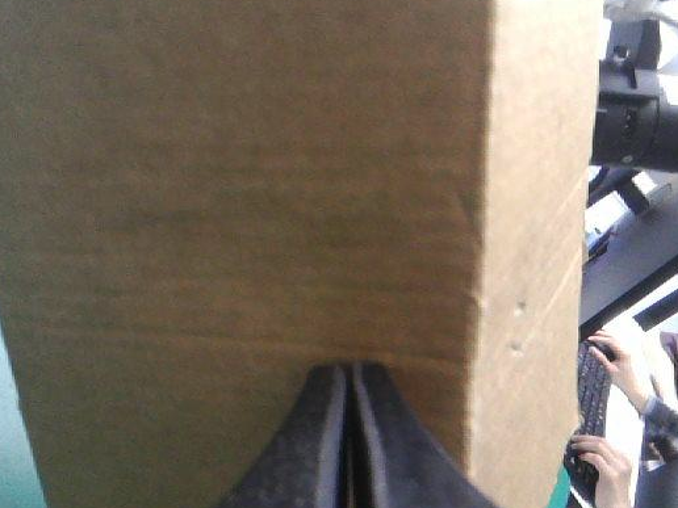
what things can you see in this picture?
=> a cardboard box, dark gripper fingers, a black keyboard, someone's hands and some black equipment.
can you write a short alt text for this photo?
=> a close-up of brown cardboard in front of a dark gripper, with a person typing on a keyboard off to the side.
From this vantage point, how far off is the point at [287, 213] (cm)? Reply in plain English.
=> Maybe 11.2 centimeters.
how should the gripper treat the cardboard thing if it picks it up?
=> grip it gently so it doesn't crush or dent
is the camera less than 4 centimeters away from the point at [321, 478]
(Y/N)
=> N.
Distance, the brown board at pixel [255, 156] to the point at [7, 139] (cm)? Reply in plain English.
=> Looks like 5.0 centimeters.
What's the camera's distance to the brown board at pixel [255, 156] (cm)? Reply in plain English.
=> About 11.0 centimeters.
